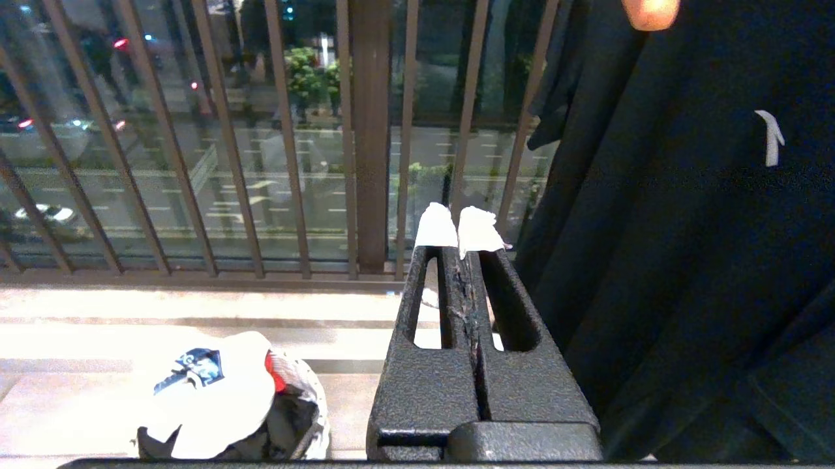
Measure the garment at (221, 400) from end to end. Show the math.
Physical size ≈ 19.9 cm
Opposite edges: (176, 359), (255, 430)
Apparent size = √((255 − 176)² + (430 − 359)²) = 106 px
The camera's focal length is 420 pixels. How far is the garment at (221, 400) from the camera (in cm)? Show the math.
Depth = focal length × physical size / apparent size = 420 × 19.9 / 106 = 78.8 cm
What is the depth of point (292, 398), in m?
0.87
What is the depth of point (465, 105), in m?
0.86
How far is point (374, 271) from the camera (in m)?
1.17
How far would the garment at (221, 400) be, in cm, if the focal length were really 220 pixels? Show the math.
Depth = focal length × physical size / apparent size = 220 × 19.9 / 106 = 41.3 cm
